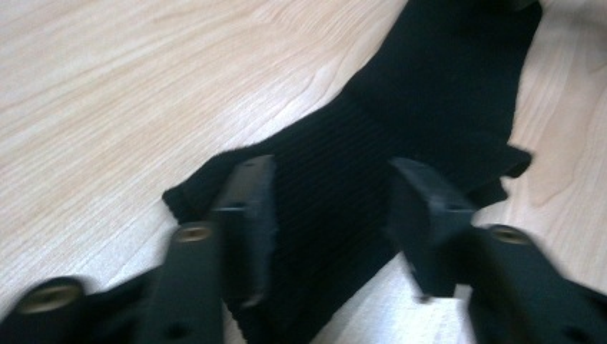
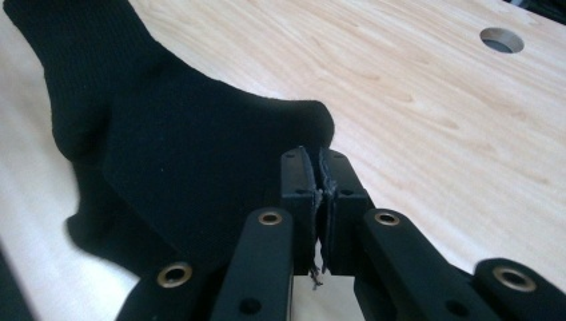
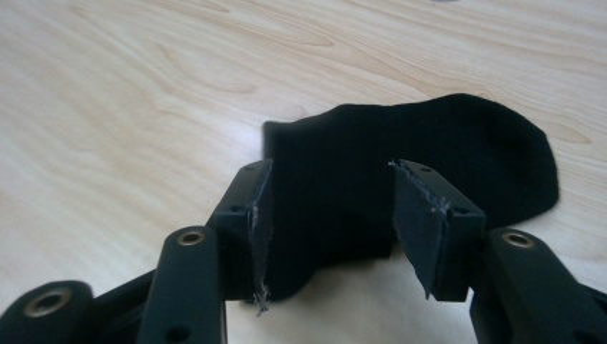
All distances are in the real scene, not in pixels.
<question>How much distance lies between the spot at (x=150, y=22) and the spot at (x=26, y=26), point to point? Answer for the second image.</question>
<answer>The real-world distance between the spot at (x=150, y=22) and the spot at (x=26, y=26) is approximately 21.5 centimetres.</answer>
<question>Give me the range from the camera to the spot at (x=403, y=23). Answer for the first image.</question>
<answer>From the lens, the spot at (x=403, y=23) is about 19.8 centimetres away.</answer>
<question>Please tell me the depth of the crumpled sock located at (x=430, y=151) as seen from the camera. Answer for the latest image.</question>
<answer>The depth at the crumpled sock located at (x=430, y=151) is 17.1 centimetres.</answer>
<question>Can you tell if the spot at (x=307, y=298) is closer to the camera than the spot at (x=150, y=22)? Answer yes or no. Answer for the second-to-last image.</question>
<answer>yes</answer>
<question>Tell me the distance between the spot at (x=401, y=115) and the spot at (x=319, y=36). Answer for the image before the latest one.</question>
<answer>The vector from the spot at (x=401, y=115) to the spot at (x=319, y=36) has a length of 14.3 centimetres.</answer>
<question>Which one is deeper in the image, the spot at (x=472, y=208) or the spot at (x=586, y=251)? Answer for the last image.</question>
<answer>For the spot at (x=586, y=251) versus the spot at (x=472, y=208), the deeper object is the spot at (x=586, y=251).</answer>
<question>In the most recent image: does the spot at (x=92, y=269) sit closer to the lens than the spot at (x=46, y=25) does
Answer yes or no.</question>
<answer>yes</answer>
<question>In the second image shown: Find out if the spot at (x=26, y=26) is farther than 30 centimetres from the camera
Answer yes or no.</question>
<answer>no</answer>
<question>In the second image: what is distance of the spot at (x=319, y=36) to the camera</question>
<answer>Seen from the camera, the spot at (x=319, y=36) lies at a depth of 35.0 centimetres.</answer>
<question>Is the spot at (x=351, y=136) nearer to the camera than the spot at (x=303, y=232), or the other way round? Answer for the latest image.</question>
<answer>Of the spot at (x=303, y=232) and the spot at (x=351, y=136), the camera is closer to the spot at (x=303, y=232).</answer>
